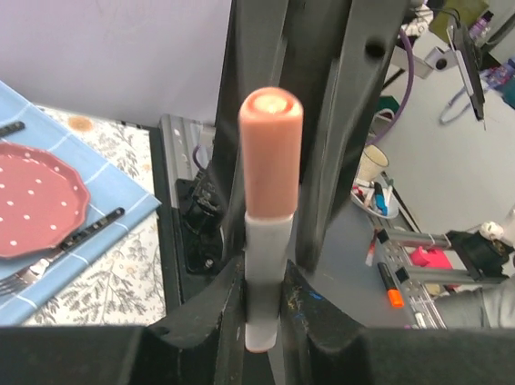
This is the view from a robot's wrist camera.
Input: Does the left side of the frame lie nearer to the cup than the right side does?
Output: no
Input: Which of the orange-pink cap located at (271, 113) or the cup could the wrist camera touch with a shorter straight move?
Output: the orange-pink cap
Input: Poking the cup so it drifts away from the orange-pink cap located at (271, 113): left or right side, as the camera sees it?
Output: left
